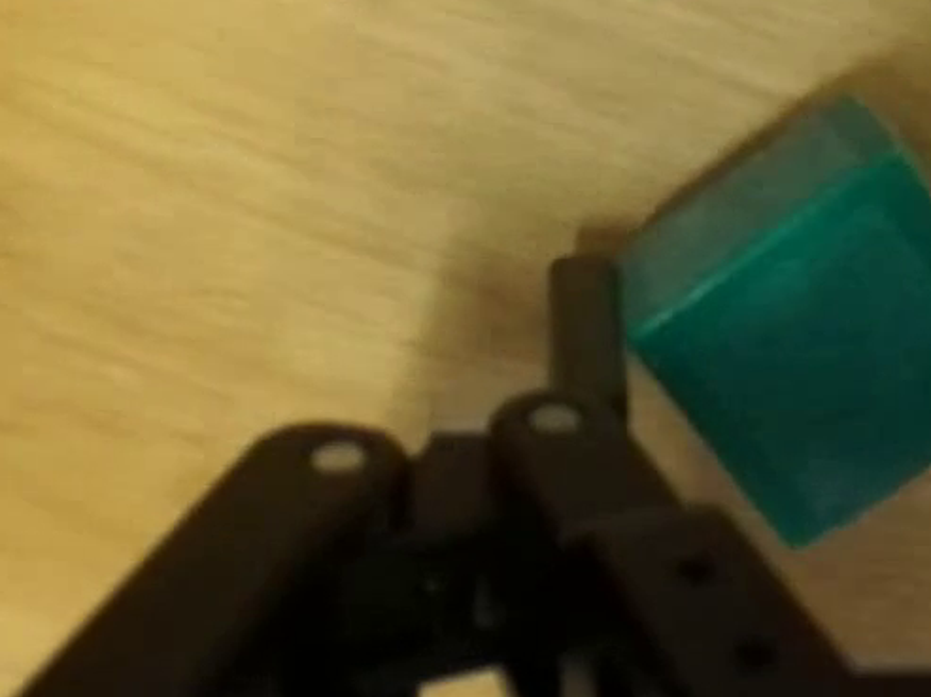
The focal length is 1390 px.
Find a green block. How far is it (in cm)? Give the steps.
Position in the image: (839, 350)
Edge pixels: (717, 175), (924, 468)
Span in the image = √((924 - 717)² + (468 - 175)²) = 359 px
Real span ≈ 4.1 cm
Depth = focal length × real span / span in the image = 1390 × 4.1 / 359 = 15.9 cm
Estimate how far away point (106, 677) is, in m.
0.091
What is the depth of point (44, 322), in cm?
19.8
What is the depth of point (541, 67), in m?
0.174
